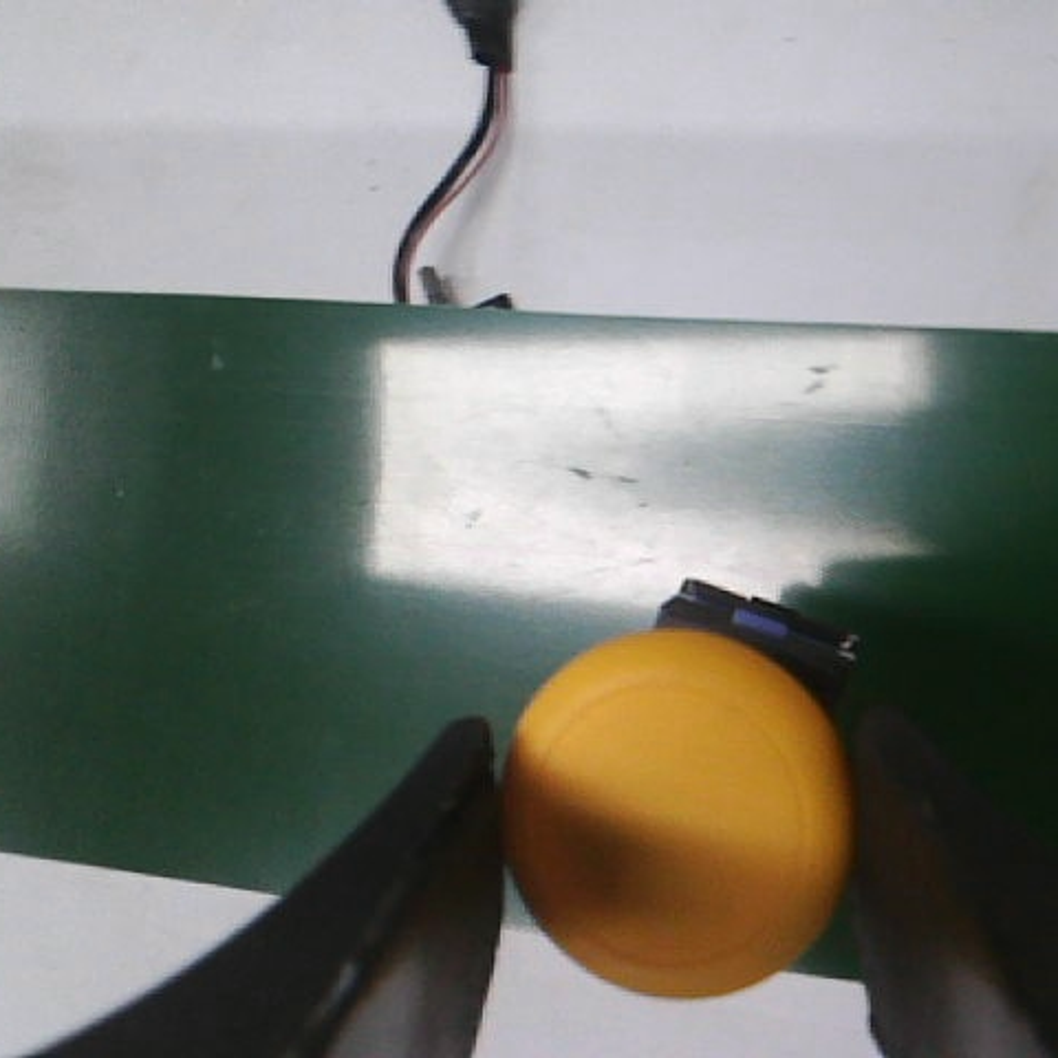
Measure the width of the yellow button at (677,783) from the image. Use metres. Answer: approx. 0.034 metres
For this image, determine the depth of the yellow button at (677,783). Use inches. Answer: approx. 4.1 inches
